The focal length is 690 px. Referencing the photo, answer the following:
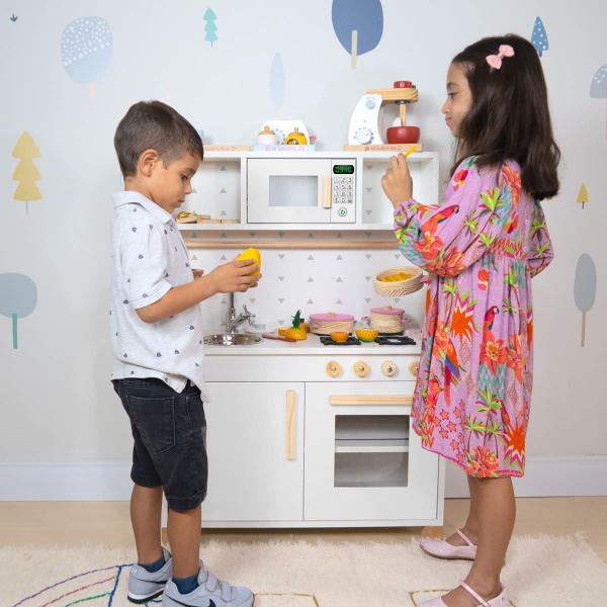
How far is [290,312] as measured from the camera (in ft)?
8.16

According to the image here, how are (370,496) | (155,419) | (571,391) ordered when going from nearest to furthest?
(155,419), (370,496), (571,391)

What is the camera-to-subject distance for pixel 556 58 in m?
2.44

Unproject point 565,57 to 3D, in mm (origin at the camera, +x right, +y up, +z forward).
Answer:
(929, 875, 2439)

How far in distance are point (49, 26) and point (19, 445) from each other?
1485mm

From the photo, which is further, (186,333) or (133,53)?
(133,53)

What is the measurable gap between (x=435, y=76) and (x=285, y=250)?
2.65 feet

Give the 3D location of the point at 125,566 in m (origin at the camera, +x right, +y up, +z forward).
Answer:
(-0.51, -0.75, 1.97)

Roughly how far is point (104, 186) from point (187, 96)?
1.41 feet

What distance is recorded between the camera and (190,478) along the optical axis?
5.15 feet

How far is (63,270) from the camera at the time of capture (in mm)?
2455

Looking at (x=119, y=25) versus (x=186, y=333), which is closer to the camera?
(x=186, y=333)

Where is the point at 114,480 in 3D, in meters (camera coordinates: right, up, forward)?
(-0.69, -0.64, 2.51)

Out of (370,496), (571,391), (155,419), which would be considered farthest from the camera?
(571,391)

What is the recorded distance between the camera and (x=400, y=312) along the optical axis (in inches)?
91.4

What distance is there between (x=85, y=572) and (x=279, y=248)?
3.97 ft

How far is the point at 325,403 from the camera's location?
83.3 inches

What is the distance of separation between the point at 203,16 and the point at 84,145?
61cm

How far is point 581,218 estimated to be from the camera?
251cm

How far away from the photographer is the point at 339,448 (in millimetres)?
2141

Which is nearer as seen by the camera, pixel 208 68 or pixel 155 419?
pixel 155 419

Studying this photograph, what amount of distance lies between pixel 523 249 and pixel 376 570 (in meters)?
1.00

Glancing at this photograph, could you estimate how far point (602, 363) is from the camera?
101 inches
